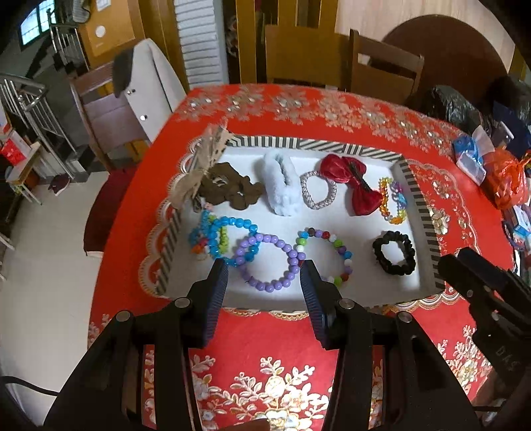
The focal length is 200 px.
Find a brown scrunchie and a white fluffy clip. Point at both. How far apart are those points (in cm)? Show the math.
Brown scrunchie: at (232, 189), depth ≈ 24.8 cm
White fluffy clip: at (282, 186), depth ≈ 21.9 cm
Gap in the image plane ≈ 5.8 cm
Depth gap = 24.8 - 21.9 = 2.9 cm
Straight-line distance = √(gap in the image plane² + depth gap²) = √(5.8² + 2.9²) = 6.5 cm
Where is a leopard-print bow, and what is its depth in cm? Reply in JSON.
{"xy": [202, 166], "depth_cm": 23.2}
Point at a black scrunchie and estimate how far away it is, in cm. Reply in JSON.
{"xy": [410, 252], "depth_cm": 21.5}
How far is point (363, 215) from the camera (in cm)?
25.3
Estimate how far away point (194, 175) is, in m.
0.230
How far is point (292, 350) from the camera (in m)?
0.177
